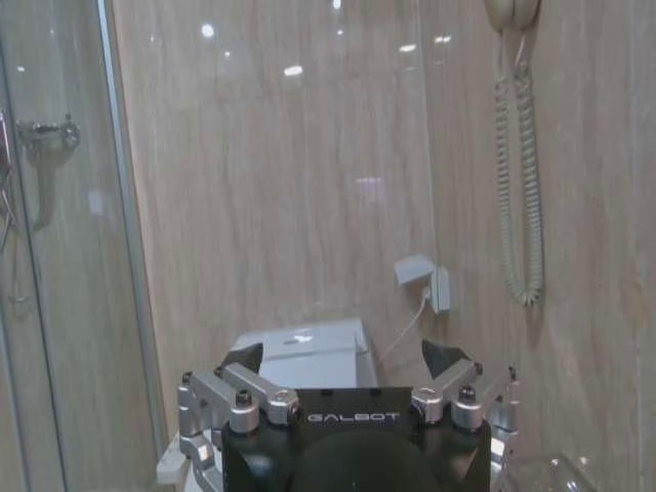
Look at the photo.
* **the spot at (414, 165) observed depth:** 43.4in
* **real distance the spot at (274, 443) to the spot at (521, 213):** 19.0in
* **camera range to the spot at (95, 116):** 43.1in
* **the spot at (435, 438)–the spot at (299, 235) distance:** 40.5in
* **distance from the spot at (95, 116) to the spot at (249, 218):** 22.1in
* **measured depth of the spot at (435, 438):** 5.4in
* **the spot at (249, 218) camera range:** 45.5in
